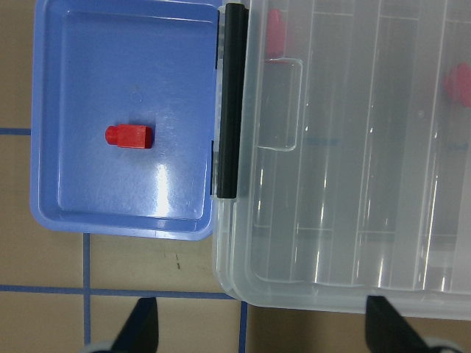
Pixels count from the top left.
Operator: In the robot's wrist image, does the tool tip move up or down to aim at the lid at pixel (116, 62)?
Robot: Up
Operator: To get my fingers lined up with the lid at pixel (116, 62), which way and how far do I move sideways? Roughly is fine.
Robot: 184 mm to the left
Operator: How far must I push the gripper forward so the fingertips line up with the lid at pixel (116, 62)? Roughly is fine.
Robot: 342 mm
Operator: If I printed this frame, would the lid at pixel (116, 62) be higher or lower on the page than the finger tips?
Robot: Higher
